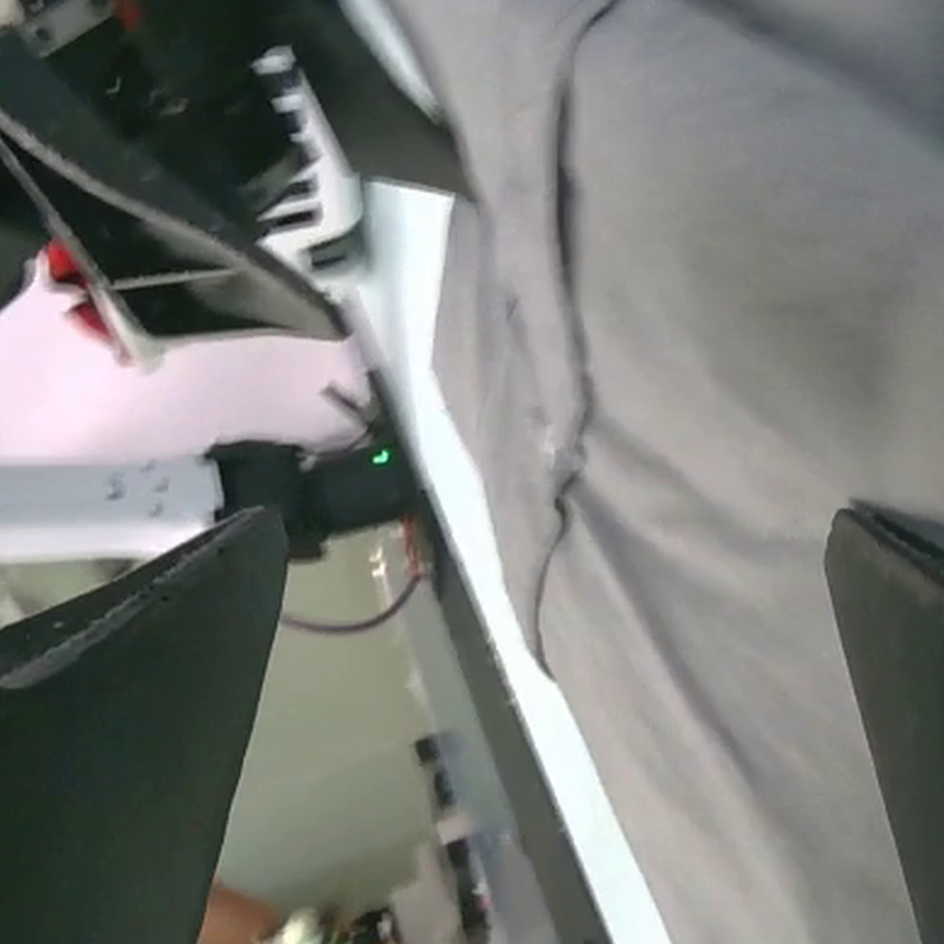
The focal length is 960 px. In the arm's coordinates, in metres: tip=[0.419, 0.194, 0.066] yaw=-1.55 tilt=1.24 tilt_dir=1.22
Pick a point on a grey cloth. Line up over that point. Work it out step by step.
Grey cloth: at (799, 431)
Spot straight below the gripper: (770, 457)
Gap right in the image ≈ 0.006 m
Gap up in the image ≈ 0.009 m
Image right, in the arm's axes = (cos(yaw), sin(yaw)) = (cos(-1.55), sin(-1.55)) = (0.021, -1.000)
Image up, in the arm's axes = (-sin(yaw), cos(yaw)) = (1.000, 0.021)
Move = gap right × image right + gap up × image up = 0.006 × (0.021, -1.000) + 0.009 × (1.000, 0.021) = (0.009, -0.006) m
New position = tip + move = (0.419, 0.194) + (0.009, -0.006) = (0.428, 0.188) m
Length of the move = √(0.009² + (-0.006)²) = 0.011 m
Lined up before the move (within 0.02 m)? 0.011 < 0.02, so yes
